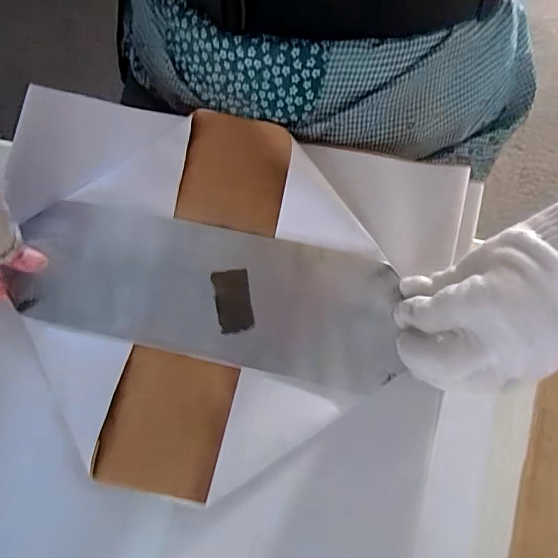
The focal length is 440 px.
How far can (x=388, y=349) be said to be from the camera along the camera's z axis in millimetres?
313

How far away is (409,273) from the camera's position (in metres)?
0.322

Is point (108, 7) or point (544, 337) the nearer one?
point (544, 337)

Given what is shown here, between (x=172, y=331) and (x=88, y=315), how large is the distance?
6.5 centimetres

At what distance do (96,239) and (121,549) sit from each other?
0.213m

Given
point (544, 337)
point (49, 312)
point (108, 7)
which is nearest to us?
point (544, 337)

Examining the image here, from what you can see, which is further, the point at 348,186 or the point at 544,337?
the point at 348,186

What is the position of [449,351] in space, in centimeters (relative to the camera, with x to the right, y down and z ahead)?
(9.8, 4.2, 25.8)

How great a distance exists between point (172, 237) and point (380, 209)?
6.15 inches

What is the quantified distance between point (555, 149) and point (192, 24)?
3.190 ft

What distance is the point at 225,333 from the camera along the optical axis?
0.313 meters

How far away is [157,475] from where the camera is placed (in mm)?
288

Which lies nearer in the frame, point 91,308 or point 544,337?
point 544,337

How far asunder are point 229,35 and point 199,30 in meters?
0.027

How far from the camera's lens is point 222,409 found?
300mm

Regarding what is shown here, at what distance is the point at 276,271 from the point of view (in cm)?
32.5

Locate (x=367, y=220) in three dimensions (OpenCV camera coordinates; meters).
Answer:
(0.066, -0.044, 0.328)

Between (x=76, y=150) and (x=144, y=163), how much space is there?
0.175ft

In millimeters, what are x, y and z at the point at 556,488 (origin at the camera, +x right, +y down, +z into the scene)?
(183, 138, 299)

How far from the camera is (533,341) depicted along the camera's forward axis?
0.246 meters

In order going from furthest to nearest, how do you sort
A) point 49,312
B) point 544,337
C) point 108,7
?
point 108,7, point 49,312, point 544,337

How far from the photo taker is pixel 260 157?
0.328 m

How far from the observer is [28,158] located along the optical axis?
33.1cm
